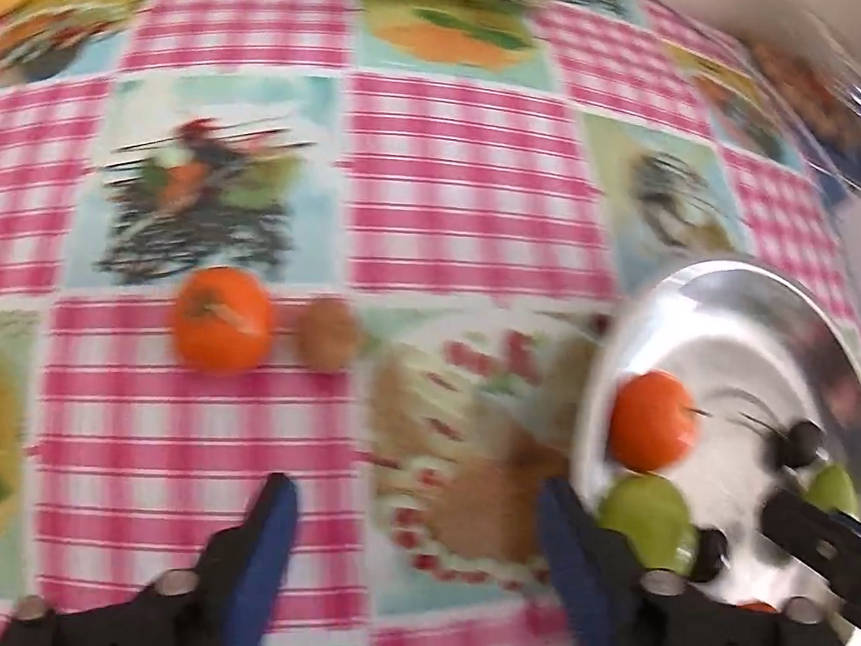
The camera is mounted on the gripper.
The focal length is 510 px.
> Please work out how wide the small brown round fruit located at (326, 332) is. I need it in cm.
2.3 centimeters, roughly.
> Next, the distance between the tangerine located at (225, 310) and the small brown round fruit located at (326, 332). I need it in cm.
I'd say 3.5 centimeters.
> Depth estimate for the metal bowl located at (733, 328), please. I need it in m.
About 0.232 meters from the camera.
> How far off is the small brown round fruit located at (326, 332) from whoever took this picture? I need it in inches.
6.7 inches, roughly.
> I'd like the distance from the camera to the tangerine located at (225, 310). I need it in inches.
Its depth is about 6.0 inches.
